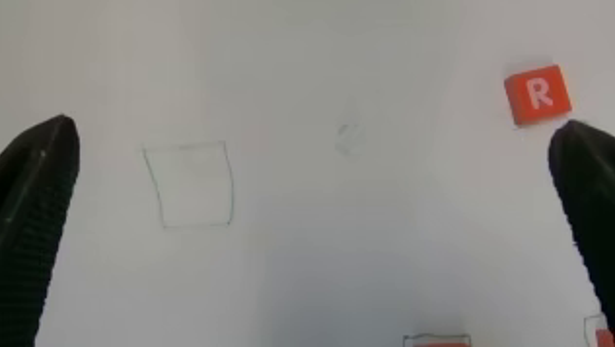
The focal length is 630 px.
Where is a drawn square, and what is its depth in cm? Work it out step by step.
Pixel: (191, 176)
Opposite edges: (186, 145), (193, 224)
Apparent span = √((193 − 186)² + (224 − 145)²) = 79 px
Actual span ≈ 4.8 cm
Distance from the camera = focal length × actual span / apparent span = 630 × 4.8 / 79 = 38.3 cm
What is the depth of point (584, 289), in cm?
37.2
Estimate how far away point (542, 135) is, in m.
0.384
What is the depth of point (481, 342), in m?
0.367
